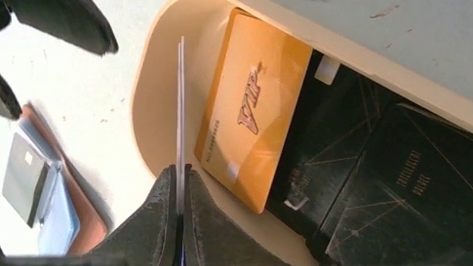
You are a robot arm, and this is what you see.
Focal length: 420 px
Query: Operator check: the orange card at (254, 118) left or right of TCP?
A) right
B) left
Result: A
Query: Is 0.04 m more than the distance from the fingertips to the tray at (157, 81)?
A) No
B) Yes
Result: A
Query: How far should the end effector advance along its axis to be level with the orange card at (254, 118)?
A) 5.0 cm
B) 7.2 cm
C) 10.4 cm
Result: A
